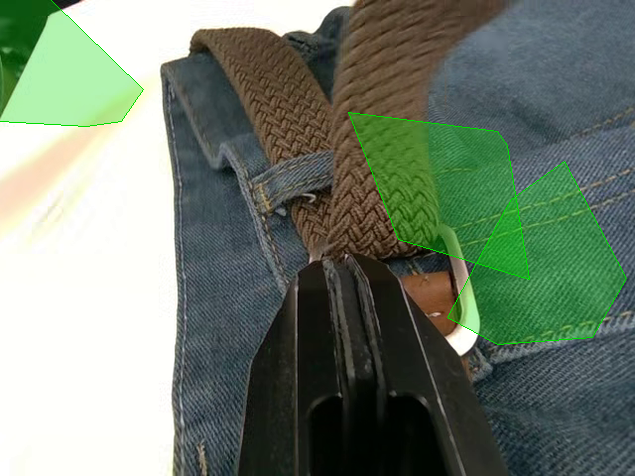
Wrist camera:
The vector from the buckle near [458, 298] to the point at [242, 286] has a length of 65 mm.
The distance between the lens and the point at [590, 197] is 105 mm.
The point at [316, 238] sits 108 mm from the camera.
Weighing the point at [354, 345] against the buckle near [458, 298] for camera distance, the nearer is the point at [354, 345].
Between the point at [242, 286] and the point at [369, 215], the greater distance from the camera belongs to the point at [242, 286].
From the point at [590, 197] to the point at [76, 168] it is 278 mm.
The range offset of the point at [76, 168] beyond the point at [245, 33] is 93 mm.
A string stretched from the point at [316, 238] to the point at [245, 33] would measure 104 mm.
